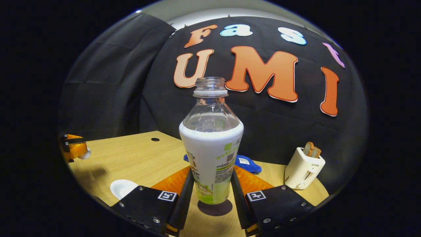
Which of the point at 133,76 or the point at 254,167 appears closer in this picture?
the point at 254,167

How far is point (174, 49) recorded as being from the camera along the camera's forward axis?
0.570 meters

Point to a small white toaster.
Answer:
(304, 167)

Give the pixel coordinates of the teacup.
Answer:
(122,187)

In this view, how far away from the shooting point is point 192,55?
1.568 feet

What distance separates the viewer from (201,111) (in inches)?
3.26

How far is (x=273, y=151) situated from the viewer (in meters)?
0.344

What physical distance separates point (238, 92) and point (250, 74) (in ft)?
0.322

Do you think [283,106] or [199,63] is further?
[199,63]

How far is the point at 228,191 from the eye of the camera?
12.1 centimetres

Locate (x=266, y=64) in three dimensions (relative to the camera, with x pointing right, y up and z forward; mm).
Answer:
(222, 255, 316)

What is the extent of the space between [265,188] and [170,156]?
0.322 metres

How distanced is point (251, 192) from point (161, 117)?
0.607 meters

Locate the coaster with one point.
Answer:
[215,208]

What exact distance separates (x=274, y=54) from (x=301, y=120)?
327mm

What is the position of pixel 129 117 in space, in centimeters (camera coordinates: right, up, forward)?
(-57.6, 2.9, 57.9)

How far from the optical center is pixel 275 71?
303mm

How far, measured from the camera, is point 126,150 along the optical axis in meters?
0.269

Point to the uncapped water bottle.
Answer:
[211, 144]

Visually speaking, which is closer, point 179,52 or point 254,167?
point 254,167

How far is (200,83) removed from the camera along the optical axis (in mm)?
78
